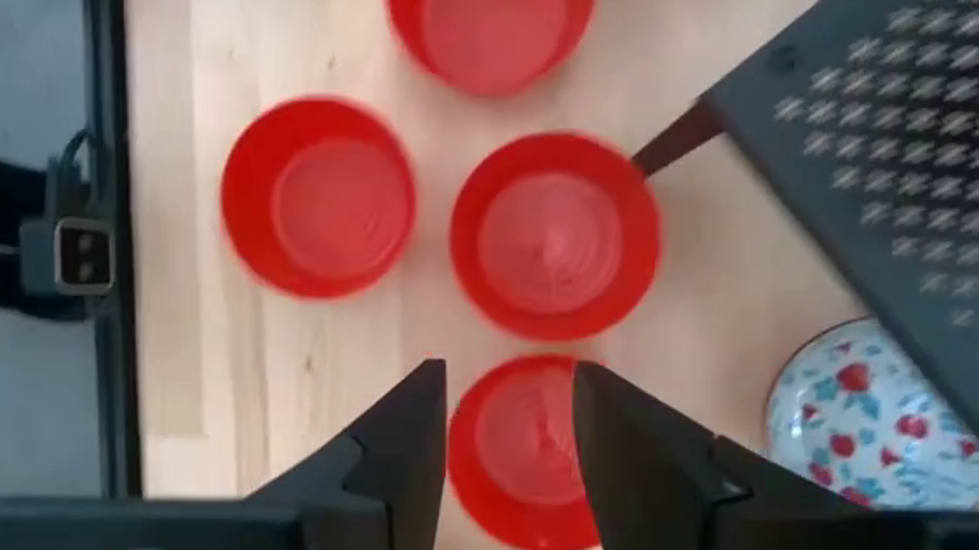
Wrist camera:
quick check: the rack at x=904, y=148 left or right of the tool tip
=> Right.
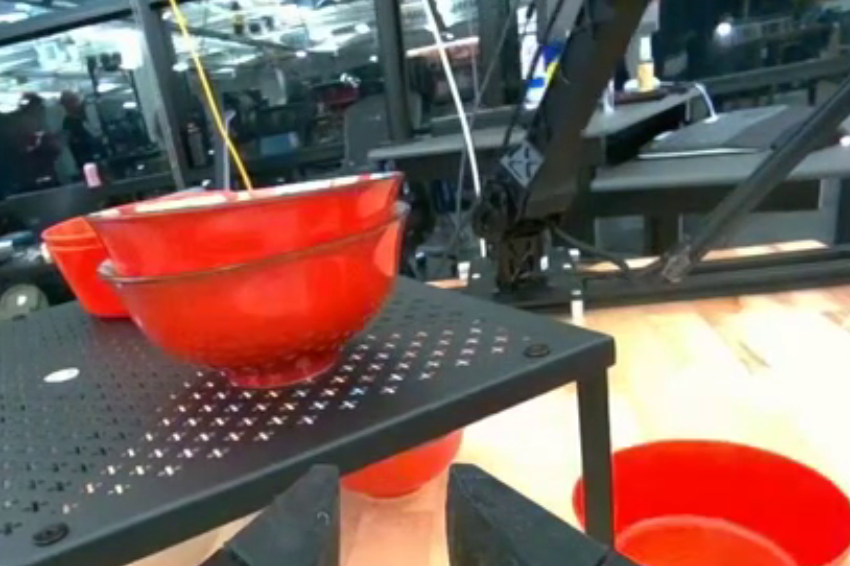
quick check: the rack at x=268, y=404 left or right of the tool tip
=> Left.
